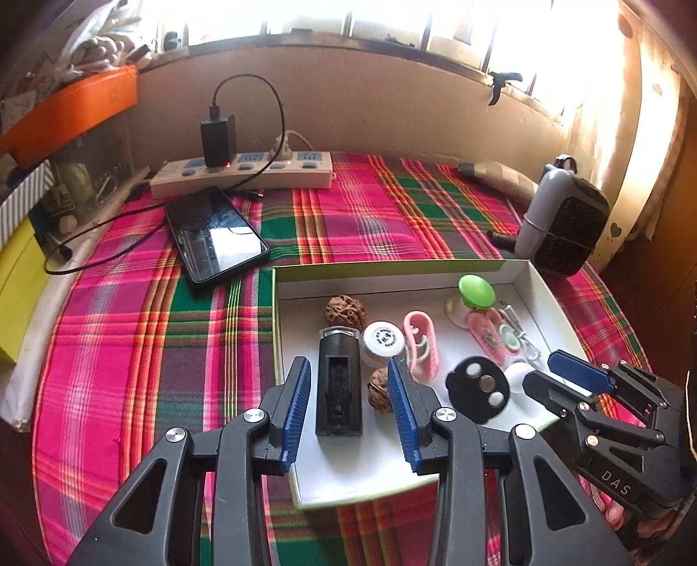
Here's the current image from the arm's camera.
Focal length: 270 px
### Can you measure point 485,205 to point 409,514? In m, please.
0.42m.

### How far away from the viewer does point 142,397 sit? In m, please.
0.13m.

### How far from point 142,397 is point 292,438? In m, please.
0.14m.

